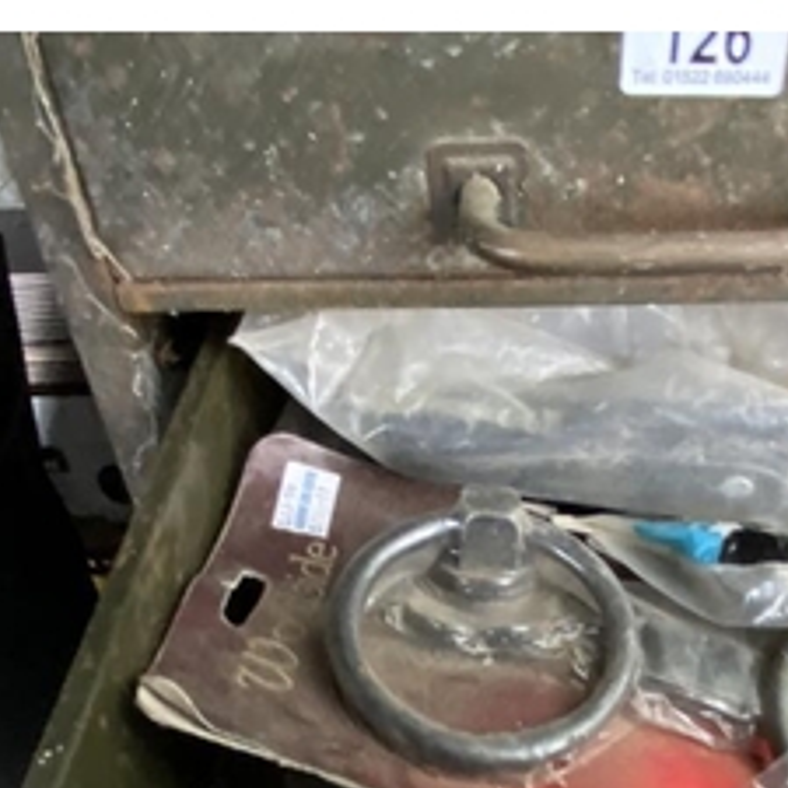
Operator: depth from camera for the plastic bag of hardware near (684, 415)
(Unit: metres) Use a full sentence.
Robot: Relative to the camera, the plastic bag of hardware near (684, 415) sits at a depth of 0.566m.
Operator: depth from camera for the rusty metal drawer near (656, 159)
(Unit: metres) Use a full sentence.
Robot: Relative to the camera, the rusty metal drawer near (656, 159) sits at a depth of 0.484m.
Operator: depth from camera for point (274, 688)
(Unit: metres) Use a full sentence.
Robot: Relative to the camera, point (274, 688) sits at a depth of 0.524m.
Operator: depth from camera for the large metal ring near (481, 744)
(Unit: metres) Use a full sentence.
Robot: Relative to the camera, the large metal ring near (481, 744) sits at a depth of 0.514m.
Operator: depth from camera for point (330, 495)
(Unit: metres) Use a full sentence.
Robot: Relative to the camera, point (330, 495) sits at a depth of 0.565m.
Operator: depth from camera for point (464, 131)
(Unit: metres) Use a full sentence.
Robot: Relative to the camera, point (464, 131) sits at a depth of 0.479m.
